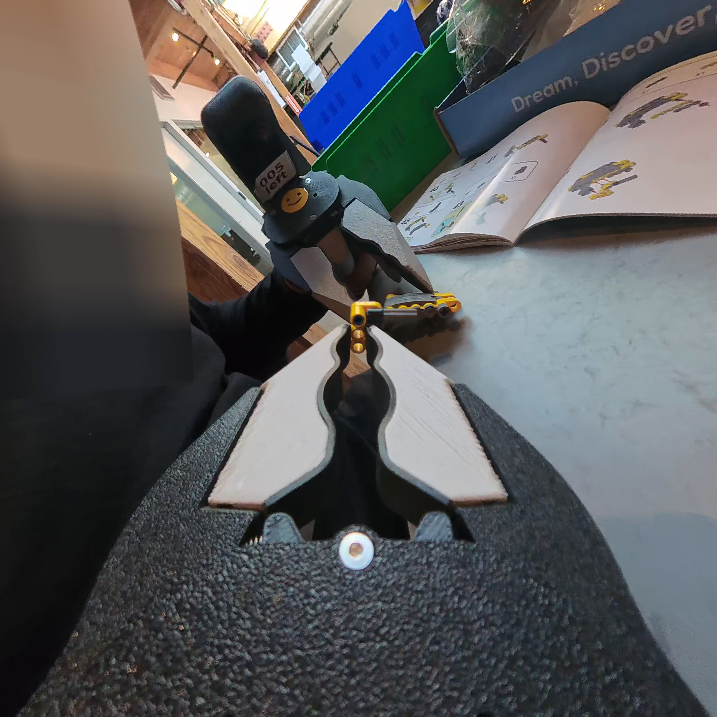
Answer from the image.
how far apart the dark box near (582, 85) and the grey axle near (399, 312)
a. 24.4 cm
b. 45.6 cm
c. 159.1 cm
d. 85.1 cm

a.

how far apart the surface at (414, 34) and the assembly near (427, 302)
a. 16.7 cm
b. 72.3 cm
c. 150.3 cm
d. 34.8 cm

b.

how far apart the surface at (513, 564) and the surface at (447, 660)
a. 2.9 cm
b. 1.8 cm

b.

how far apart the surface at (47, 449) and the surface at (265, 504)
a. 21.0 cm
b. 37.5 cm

a.

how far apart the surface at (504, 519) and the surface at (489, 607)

1.9 cm

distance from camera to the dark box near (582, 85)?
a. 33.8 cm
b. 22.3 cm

b.

